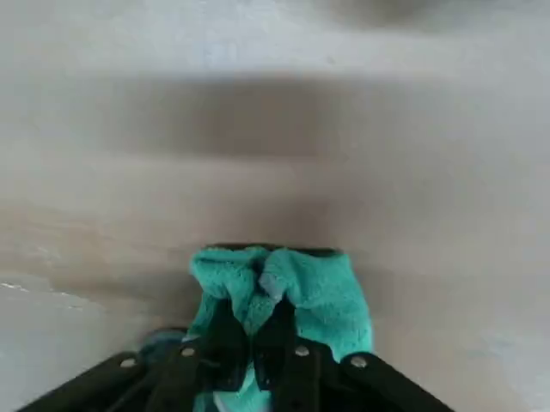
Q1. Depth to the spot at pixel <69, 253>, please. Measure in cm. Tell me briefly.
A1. The spot at pixel <69, 253> sits about 16.8 centimetres away.

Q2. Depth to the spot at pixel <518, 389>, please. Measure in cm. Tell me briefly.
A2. The spot at pixel <518, 389> sits about 20.9 centimetres away.

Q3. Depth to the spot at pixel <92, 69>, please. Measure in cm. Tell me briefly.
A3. The spot at pixel <92, 69> sits about 13.5 centimetres away.

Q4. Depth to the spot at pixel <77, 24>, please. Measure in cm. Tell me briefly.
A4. The spot at pixel <77, 24> sits about 12.8 centimetres away.

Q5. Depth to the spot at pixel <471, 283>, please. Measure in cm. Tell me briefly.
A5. The spot at pixel <471, 283> sits about 17.7 centimetres away.

